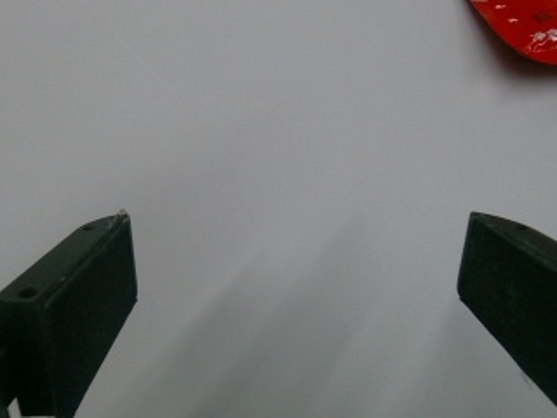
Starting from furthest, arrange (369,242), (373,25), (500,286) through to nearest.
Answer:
(373,25) > (369,242) > (500,286)

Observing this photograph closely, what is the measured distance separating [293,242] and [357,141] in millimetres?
59

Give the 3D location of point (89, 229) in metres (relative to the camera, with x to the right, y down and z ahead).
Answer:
(-0.044, 0.005, 0.085)

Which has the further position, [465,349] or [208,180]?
[208,180]

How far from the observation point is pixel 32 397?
62 millimetres

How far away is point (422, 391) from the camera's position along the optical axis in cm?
12.1

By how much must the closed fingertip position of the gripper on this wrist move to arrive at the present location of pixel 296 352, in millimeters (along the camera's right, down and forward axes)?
(3, 42, 14)

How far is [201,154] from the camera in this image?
0.173 m

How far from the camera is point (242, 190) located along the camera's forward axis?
0.162m

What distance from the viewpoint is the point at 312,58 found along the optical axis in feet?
0.676

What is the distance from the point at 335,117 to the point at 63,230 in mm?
132

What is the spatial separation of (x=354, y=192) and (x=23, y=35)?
22.8 cm

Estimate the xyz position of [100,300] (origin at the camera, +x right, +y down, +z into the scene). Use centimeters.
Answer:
(-3.7, 1.9, 7.6)

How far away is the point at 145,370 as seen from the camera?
4.88 inches

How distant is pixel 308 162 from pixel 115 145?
0.304ft

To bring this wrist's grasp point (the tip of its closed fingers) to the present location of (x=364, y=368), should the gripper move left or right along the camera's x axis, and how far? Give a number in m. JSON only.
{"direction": "right", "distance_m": 0.024}

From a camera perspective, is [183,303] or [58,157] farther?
[58,157]

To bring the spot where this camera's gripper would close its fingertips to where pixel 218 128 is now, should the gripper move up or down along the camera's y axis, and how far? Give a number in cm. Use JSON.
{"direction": "up", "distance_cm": 4.6}

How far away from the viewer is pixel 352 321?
132 mm

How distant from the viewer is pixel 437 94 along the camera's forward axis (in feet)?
0.621

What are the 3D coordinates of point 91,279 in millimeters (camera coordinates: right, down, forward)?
(-37, 14, 72)

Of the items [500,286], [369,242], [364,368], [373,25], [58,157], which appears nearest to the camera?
[500,286]

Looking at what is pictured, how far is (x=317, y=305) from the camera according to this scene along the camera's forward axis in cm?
13.5

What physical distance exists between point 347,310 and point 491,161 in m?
0.094

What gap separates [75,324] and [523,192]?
167 mm

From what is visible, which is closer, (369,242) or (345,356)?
(345,356)

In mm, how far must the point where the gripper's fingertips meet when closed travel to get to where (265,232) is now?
39
